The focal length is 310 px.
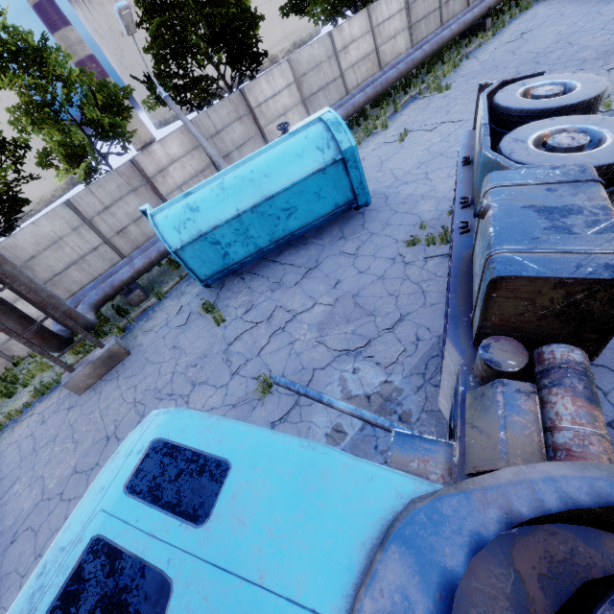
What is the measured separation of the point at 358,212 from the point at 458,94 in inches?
323

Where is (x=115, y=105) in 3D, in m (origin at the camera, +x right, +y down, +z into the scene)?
(-9.41, -9.92, 15.09)

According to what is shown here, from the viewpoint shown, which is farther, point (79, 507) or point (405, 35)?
point (405, 35)

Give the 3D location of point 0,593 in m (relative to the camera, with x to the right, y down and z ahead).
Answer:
(-5.54, 5.17, 5.55)

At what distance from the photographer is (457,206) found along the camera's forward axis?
402 cm

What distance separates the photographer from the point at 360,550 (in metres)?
1.35

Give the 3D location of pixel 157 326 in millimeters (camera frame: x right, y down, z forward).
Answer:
(-4776, 630, 9828)

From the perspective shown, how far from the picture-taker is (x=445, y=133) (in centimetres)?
1078

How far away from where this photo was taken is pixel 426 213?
8.07 meters

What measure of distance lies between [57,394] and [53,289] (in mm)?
4955

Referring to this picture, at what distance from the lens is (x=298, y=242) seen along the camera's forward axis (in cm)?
979

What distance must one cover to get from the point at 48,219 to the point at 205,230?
7.73m

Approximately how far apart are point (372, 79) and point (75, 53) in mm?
63151

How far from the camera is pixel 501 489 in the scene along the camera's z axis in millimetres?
1318

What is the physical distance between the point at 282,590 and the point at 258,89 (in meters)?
17.2

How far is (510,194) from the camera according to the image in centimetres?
251

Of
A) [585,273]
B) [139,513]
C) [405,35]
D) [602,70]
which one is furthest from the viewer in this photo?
[405,35]

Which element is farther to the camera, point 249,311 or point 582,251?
point 249,311

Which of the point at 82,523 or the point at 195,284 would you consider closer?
the point at 82,523

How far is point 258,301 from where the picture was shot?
8477 mm

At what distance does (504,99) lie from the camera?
4.32 meters

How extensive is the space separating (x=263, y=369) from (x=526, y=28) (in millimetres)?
20749

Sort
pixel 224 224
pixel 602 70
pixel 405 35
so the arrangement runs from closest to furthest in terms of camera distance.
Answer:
pixel 224 224, pixel 602 70, pixel 405 35
